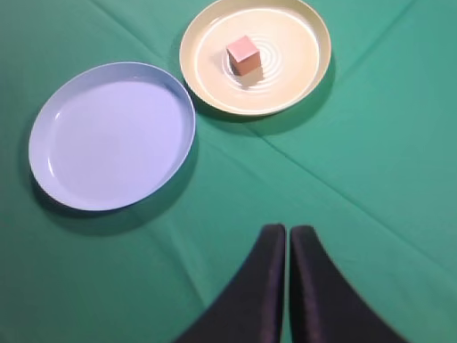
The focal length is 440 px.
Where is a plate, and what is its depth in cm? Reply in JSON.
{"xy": [303, 43], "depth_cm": 55.9}
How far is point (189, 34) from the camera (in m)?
0.561
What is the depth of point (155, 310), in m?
0.430
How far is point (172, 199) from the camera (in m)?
0.481
